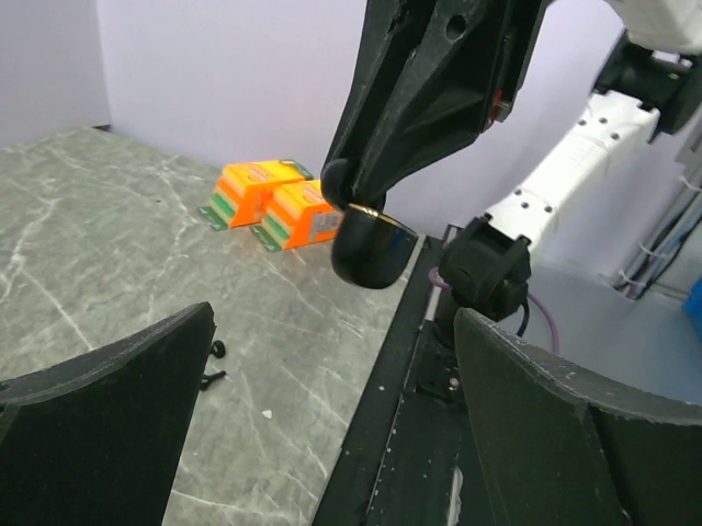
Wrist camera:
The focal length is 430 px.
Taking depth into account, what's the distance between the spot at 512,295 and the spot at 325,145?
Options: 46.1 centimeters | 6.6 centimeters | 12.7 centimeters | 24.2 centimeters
46.1 centimeters
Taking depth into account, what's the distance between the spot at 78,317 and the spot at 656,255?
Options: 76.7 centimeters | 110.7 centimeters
76.7 centimeters
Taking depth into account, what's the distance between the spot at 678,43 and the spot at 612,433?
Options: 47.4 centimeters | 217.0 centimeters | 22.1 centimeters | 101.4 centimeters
47.4 centimeters
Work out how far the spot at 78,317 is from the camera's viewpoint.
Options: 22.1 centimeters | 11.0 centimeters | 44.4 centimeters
44.4 centimeters
